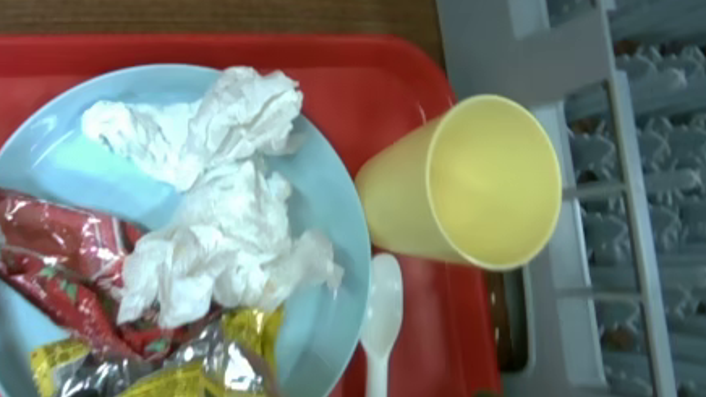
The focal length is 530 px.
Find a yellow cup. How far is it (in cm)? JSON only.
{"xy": [468, 179], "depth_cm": 26.9}
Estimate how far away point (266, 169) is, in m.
0.265
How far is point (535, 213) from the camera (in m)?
0.241
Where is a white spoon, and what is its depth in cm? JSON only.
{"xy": [378, 375], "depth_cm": 28.0}
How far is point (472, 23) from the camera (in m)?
0.302
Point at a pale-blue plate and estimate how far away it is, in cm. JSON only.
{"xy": [55, 148], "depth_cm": 22.6}
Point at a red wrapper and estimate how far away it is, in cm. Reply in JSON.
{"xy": [47, 253], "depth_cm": 20.9}
